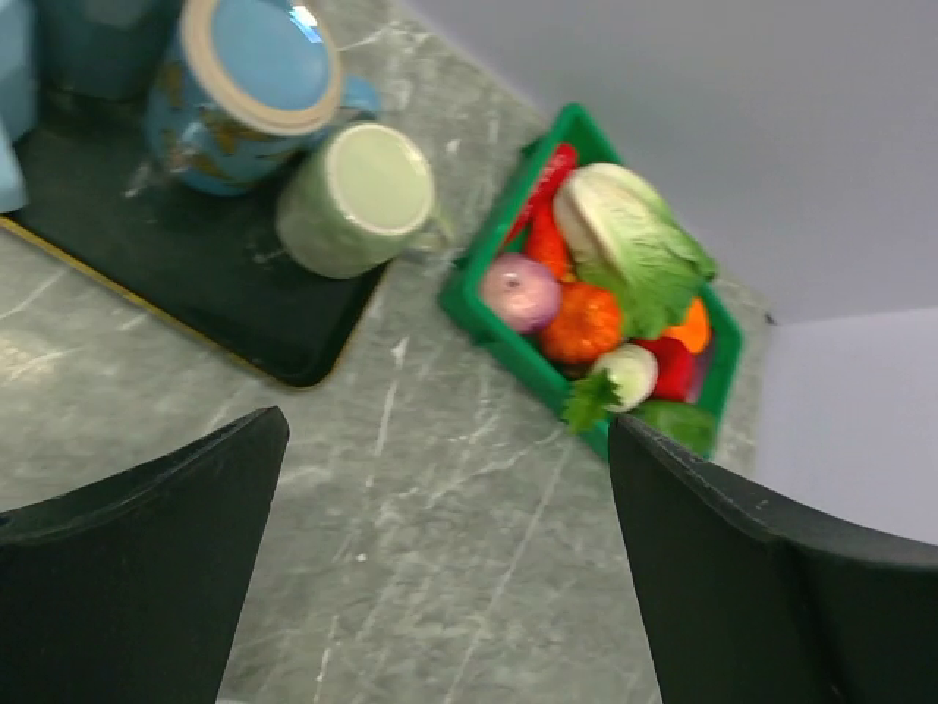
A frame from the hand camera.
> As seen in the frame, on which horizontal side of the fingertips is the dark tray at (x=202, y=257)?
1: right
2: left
2: left
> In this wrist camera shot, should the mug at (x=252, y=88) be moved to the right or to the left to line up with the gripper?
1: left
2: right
2: right
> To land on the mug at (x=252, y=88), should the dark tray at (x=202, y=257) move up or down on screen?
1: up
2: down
1: up
